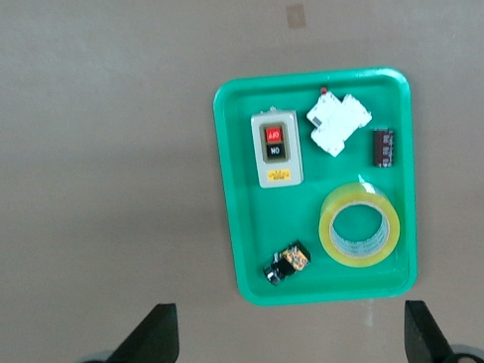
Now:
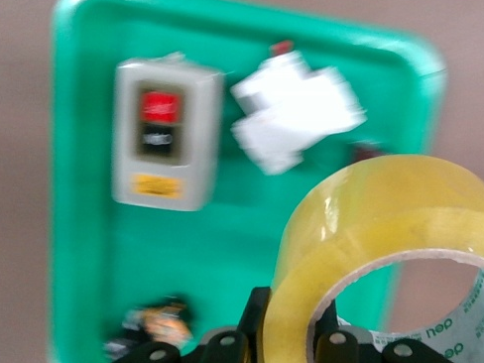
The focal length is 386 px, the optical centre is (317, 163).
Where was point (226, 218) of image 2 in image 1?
[313, 190]
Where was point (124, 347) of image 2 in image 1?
[272, 274]
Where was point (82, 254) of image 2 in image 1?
[243, 225]
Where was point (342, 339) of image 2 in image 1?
on the gripper
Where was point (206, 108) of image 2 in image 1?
[294, 130]
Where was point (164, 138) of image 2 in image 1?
[277, 149]
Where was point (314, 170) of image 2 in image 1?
[354, 151]
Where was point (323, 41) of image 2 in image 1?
[343, 81]
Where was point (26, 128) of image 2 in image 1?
[201, 165]
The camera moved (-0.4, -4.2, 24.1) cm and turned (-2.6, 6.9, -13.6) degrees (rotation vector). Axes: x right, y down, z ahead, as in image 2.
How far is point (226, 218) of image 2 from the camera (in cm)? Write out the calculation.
In image 1: (313, 190)
Lens distortion: small
Without the rotation = (313, 190) rotated by (2.6, -6.9, 13.6) degrees = (262, 166)
Shift in y = 166 - 218 = -52 px
Pixels from centre = 166 - 163 = 3 px
Depth = (focal length × move down - pixels from centre × move ahead) / shift = (386 × (-4.2) - 3 × 24.1) / (-52) = (-1621.2 - 72.3) / (-52) = -1693.5 / (-52) = 32.6 cm
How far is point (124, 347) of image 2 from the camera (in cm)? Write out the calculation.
In image 1: (272, 274)
Lens distortion: small
Without the rotation = (272, 274) rotated by (2.6, -6.9, 13.6) degrees = (202, 239)
Shift in y = 239 - 347 = -108 px
Pixels from centre = 239 - 163 = 76 px
Depth = (focal length × move down - pixels from centre × move ahead) / shift = (386 × (-4.2) - 76 × 24.1) / (-108) = (-1621.2 - 1831.6) / (-108) = -3452.8 / (-108) = 32.0 cm
